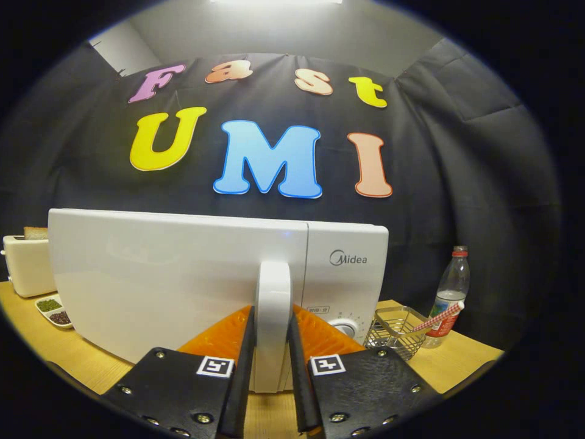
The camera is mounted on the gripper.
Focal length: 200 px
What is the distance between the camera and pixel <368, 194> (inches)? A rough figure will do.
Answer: About 25 inches
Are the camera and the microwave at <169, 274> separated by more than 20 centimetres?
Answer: No
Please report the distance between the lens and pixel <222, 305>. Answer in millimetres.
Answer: About 120 millimetres
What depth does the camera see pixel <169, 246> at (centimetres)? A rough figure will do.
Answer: About 12 centimetres
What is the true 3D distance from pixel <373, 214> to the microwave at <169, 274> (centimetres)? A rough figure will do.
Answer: About 63 centimetres
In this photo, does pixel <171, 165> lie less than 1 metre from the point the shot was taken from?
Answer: Yes
